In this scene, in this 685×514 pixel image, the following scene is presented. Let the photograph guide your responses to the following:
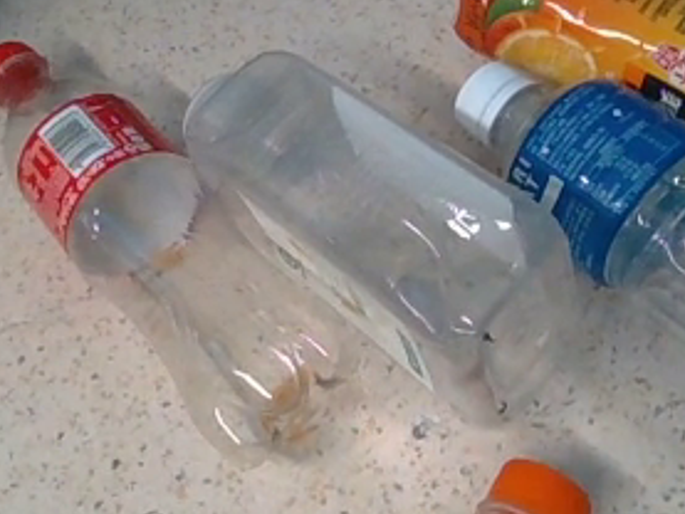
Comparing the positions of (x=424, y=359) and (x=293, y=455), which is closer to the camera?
(x=424, y=359)

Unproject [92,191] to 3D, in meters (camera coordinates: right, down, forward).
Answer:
(-0.095, -0.025, 0.362)

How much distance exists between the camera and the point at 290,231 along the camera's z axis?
0.32m

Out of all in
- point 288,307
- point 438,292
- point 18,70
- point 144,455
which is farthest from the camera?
point 18,70

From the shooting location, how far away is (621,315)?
14.34 inches

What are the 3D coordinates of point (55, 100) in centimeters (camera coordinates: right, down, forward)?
(-13.3, -7.2, 43.6)

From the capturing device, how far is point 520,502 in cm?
30.5

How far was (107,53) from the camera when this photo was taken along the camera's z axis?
48.5 cm

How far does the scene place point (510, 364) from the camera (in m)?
0.31

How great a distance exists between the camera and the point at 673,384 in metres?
0.35

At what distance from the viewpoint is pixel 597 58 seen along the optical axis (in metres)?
0.36

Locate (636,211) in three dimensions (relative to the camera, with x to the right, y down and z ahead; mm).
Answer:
(94, -15, 318)

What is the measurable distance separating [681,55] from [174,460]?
0.775ft

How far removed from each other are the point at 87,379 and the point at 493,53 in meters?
0.21

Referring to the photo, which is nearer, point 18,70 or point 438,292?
point 438,292

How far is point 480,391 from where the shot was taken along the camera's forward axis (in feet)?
1.02

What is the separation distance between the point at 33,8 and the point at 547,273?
35.1 cm

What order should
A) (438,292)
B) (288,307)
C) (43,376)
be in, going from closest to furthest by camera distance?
(438,292) → (288,307) → (43,376)

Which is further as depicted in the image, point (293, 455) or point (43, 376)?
point (43, 376)

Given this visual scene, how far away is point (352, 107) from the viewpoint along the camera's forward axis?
0.33 metres

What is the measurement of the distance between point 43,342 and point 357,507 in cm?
15.1

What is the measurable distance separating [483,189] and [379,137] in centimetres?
4.3

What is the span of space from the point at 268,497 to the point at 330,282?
3.33 inches
